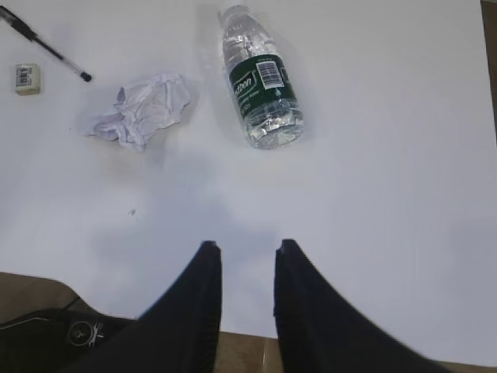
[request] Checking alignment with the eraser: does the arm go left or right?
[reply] left
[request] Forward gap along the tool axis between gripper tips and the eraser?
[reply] 32.4 cm
